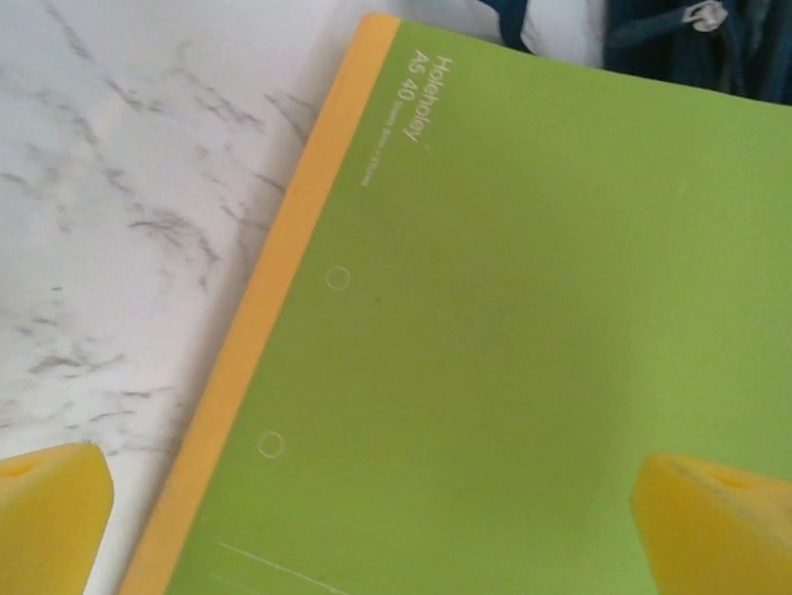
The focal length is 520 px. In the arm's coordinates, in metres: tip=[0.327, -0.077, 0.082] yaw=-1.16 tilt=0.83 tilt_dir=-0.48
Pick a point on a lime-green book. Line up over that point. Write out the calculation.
Lime-green book: at (514, 333)
Where the gripper would land: (267, 467)
Offset right in the picture: about 0.049 m
Offset up in the picture: about 0.031 m
Picture right, in the arm's axes = (cos(yaw), sin(yaw)) = (cos(-1.16), sin(-1.16)) = (0.399, -0.917)
Picture up, in the arm's axes = (-sin(yaw), cos(yaw)) = (0.917, 0.399)
Move = offset right * picture right + offset up * picture up = 0.049 * (0.399, -0.917) + 0.031 * (0.917, 0.399) = (0.048, -0.033) m
New position = tip + move = (0.327, -0.077) + (0.048, -0.033) = (0.375, -0.110) m
Length of the move = sqrt(0.048^2 + (-0.033)^2) = 0.058 m
Lined up before moving (within 0.02 m)? 0.058 >= 0.02, so no
